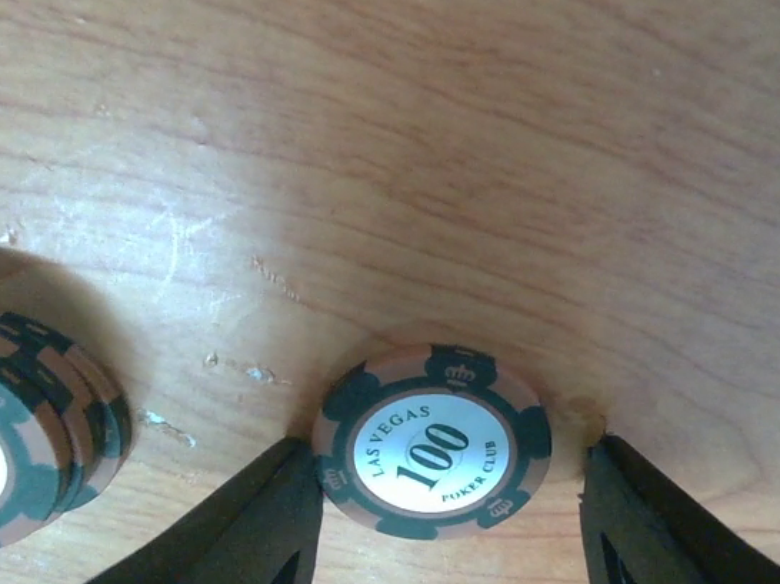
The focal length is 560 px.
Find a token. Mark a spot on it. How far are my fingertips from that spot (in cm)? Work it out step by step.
Where the fingertips would meet: at (449, 466), depth ≈ 9.5 cm
Token: at (432, 439), depth ≈ 8.8 cm
Forward = object depth − fingertip depth = 8.8 − 9.5 = -0.7 cm
Right of the fingertips ≈ -0.3 cm
Down from the fingertips ≈ -0.7 cm
Straight-line distance = √(forward² + right² + down²) = √((-0.7)² + (-0.3)² + (-0.7)²) = 1.0 cm
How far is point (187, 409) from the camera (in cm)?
9.1
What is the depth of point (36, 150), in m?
0.073
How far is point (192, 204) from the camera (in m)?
0.076
